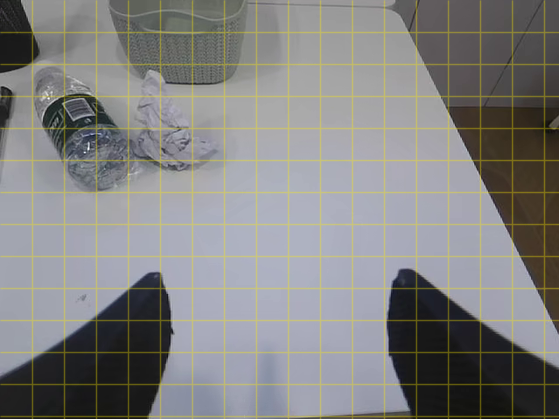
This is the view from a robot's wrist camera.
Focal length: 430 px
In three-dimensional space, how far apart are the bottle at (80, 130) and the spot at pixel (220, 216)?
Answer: Around 146 millimeters.
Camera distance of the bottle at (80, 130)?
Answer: Around 386 millimeters.
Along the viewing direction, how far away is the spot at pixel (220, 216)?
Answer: Around 409 millimeters.
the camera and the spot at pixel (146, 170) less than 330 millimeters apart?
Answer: No.
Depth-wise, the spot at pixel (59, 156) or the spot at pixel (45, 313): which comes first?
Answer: The spot at pixel (45, 313).
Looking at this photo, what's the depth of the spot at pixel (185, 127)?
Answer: Around 397 millimeters.
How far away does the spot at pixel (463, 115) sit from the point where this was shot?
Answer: Around 1584 millimeters.
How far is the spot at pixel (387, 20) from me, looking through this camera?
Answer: Around 659 millimeters.
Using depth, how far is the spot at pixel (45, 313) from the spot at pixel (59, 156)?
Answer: Around 144 millimeters.
